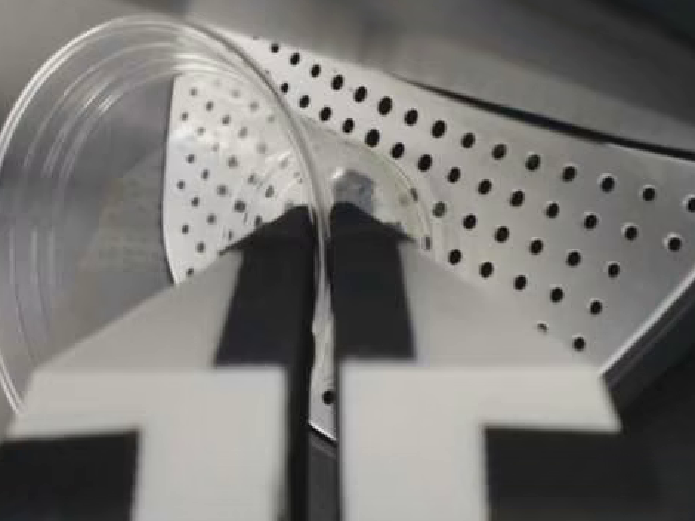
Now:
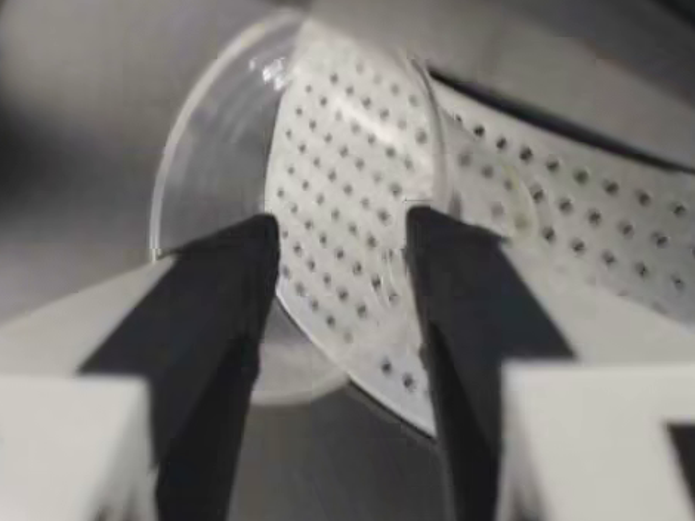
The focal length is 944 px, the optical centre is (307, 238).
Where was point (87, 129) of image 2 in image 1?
out of view
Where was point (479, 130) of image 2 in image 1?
[385, 102]
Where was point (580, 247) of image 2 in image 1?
[501, 232]
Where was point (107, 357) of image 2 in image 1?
on the gripper
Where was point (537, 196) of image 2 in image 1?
[451, 175]
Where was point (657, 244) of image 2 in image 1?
[585, 226]
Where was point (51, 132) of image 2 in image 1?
out of view
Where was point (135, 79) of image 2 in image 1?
[32, 63]
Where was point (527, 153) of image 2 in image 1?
[437, 127]
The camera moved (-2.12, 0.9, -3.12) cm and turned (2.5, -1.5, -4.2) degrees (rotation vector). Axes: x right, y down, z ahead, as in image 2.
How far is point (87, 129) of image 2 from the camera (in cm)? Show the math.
In image 1: out of view, so can't triangulate
Depth ≈ 46.3 cm
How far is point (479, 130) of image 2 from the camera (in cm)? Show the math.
In image 1: (385, 102)
Lens distortion: small
Corrected for the turn = (385, 102) rotated by (-2.5, 1.5, 4.2) degrees = (418, 150)
Parallax in x = 418 - 479 = -61 px
Pixels from centre = 418 - 307 = 111 px
Depth = (focal length * move right - pixels from centre * move ahead) / parallax = (944 * (-2.12) - 111 * (-3.12)) / (-61) = (-2001.28 - (-346.32)) / (-61) = -1654.96 / (-61) = 27.1 cm
